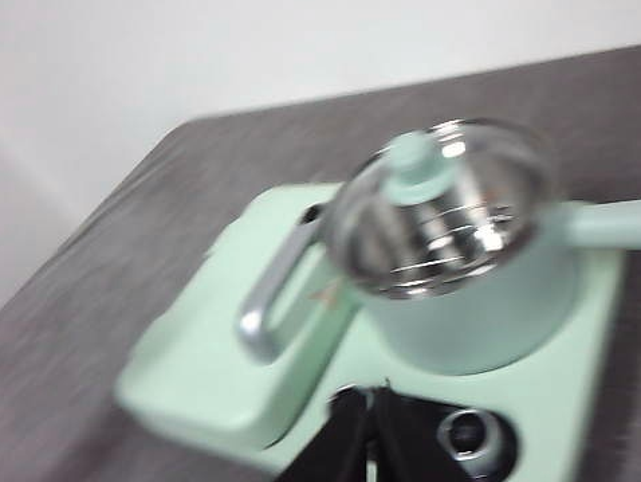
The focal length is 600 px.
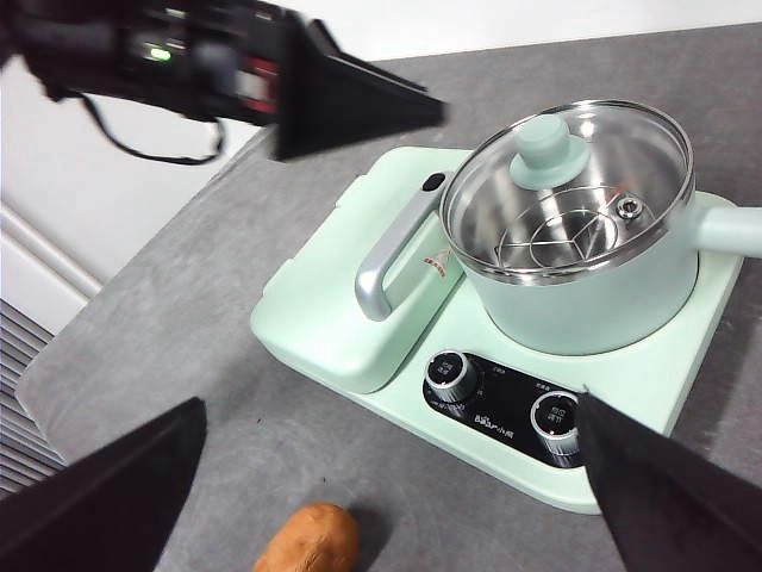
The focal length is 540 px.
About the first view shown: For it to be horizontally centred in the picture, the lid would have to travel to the left.
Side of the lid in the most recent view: right.
